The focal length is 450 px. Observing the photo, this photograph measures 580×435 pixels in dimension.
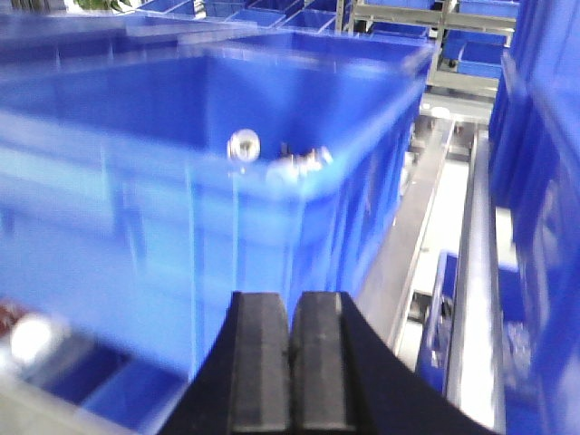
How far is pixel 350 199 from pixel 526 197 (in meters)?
0.282

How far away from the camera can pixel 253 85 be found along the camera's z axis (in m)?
0.630

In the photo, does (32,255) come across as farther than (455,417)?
Yes

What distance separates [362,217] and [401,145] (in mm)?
184

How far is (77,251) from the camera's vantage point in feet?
0.962

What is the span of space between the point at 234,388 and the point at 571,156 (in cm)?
32.2

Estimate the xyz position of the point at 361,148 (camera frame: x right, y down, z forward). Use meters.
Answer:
(0.046, -0.035, 0.286)

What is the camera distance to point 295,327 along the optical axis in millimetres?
98

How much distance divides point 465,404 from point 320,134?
388 mm

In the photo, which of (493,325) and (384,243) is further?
(384,243)

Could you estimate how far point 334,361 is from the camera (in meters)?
0.089

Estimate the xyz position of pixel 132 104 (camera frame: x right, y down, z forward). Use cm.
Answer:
(-17.8, -11.1, 51.0)

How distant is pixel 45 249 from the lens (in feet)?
1.004

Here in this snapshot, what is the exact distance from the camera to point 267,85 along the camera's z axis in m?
0.623

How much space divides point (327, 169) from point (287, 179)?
0.029m

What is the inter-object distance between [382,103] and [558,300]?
35.2cm

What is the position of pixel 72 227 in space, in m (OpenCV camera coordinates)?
(-0.136, 0.016, 0.282)

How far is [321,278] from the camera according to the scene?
280 mm

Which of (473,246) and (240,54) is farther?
(240,54)

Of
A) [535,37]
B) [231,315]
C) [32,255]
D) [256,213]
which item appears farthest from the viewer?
[535,37]

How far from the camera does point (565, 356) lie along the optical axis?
293mm

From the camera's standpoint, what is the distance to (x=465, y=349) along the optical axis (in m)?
0.368

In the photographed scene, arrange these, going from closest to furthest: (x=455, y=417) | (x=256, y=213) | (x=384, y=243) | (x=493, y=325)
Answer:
(x=455, y=417) < (x=256, y=213) < (x=493, y=325) < (x=384, y=243)
